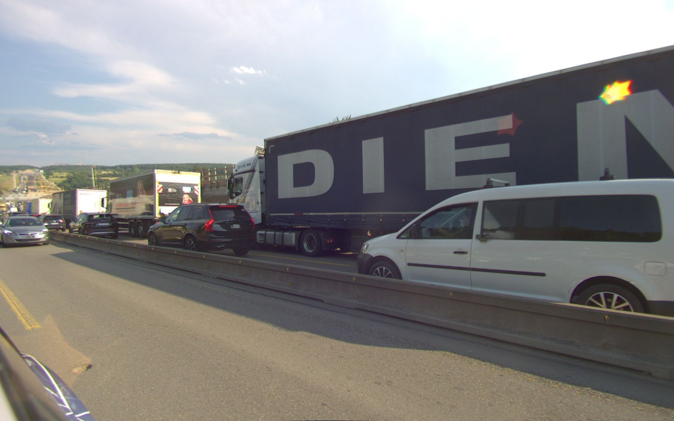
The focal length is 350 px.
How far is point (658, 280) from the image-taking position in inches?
148

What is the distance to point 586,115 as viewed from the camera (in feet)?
21.1

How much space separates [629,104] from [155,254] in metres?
11.4

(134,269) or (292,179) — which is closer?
(134,269)

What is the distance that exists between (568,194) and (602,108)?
10.8ft

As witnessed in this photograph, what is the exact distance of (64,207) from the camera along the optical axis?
126 feet

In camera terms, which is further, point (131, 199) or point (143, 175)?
point (131, 199)

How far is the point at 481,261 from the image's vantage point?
4.74 metres

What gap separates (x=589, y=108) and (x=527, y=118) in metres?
1.03

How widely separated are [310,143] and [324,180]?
1.30m

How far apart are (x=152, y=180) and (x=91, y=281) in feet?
42.0

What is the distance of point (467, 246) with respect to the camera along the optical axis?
4.90m

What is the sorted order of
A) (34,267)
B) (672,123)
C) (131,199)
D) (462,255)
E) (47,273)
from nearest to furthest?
(462,255), (672,123), (47,273), (34,267), (131,199)

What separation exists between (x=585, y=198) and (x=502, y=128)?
11.8ft

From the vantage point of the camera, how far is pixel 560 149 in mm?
6753

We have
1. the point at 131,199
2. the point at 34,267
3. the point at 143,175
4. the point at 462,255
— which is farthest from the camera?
the point at 131,199

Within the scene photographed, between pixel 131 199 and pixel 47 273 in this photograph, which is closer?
pixel 47 273

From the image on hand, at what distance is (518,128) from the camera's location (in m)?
7.19

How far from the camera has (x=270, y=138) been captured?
12419mm

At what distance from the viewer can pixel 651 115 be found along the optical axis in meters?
5.88

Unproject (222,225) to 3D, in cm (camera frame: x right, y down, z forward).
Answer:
(-312, 43, 1001)

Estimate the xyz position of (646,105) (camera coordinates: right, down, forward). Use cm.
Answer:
(529, -169, 589)

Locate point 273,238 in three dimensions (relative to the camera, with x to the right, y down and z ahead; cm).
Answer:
(-207, 99, 1243)
